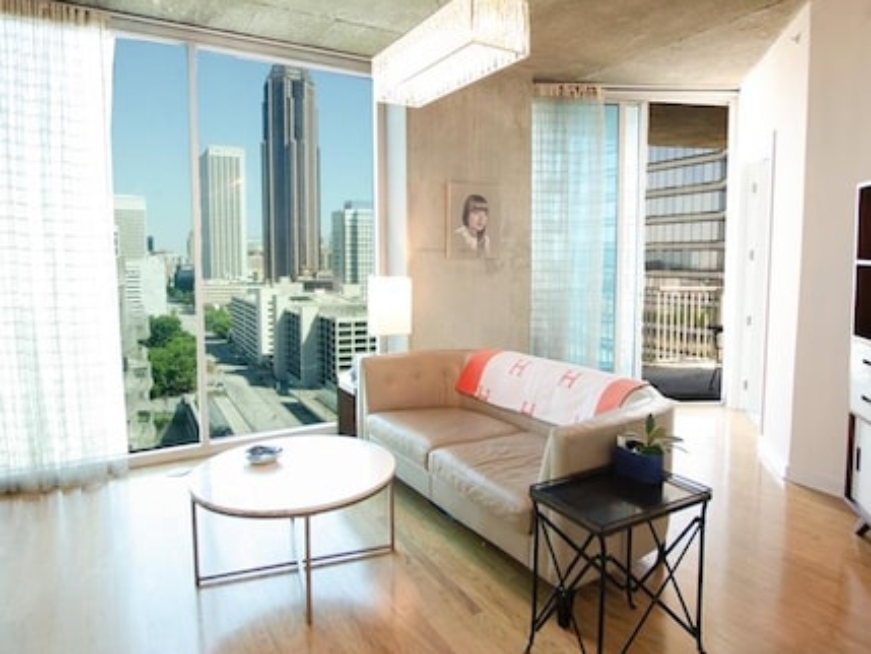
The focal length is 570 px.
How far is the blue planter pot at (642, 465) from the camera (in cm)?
210.9
